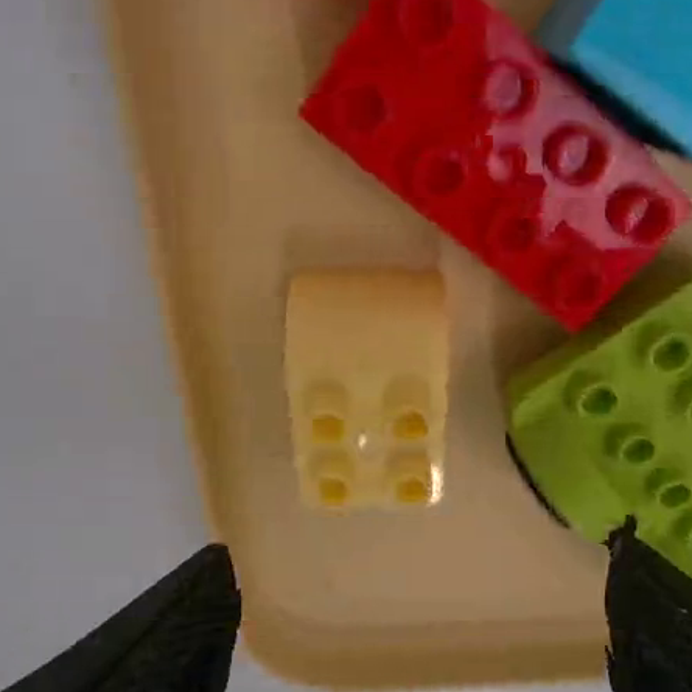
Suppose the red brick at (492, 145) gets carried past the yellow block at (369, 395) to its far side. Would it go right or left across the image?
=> Left
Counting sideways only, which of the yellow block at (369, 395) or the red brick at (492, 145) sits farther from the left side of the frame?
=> The red brick
